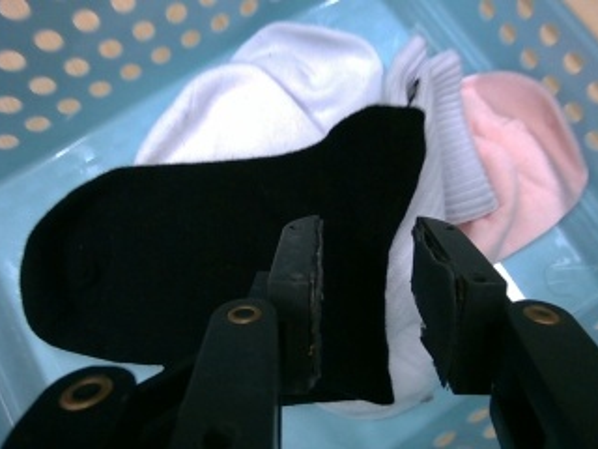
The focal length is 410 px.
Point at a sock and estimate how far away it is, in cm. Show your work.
Position in the image: (301, 77)
Edge pixels: (176, 162), (360, 37)
Size in the image = √((360 - 176)² + (162 - 37)²) = 222 px
Real size ≈ 10.0 cm
Distance = focal length × real size / size in the image = 410 × 10.0 / 222 = 18.5 cm
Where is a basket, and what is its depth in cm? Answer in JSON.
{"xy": [64, 72], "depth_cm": 15.9}
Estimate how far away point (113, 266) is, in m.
0.17
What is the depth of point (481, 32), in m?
0.19
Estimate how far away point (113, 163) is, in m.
0.19
